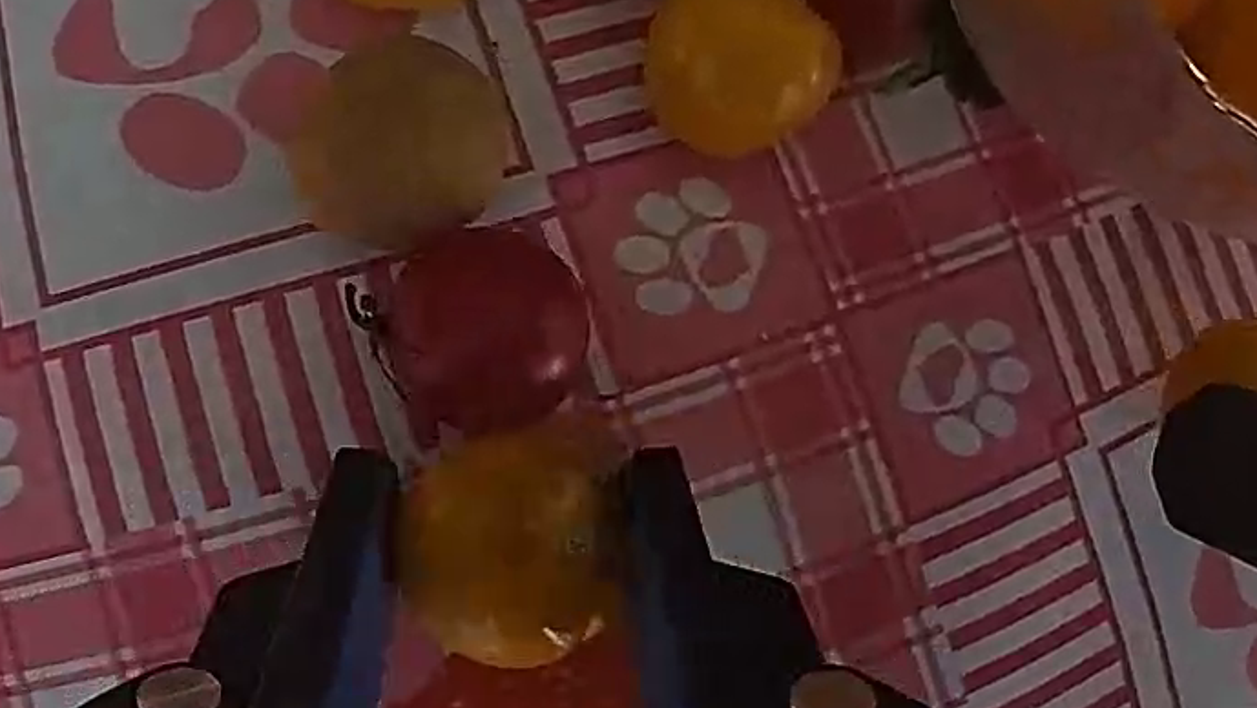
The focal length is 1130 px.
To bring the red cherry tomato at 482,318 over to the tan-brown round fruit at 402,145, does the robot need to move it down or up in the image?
Up.
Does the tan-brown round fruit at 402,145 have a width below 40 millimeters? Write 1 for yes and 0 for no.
1
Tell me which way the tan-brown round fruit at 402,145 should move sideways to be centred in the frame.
Right.
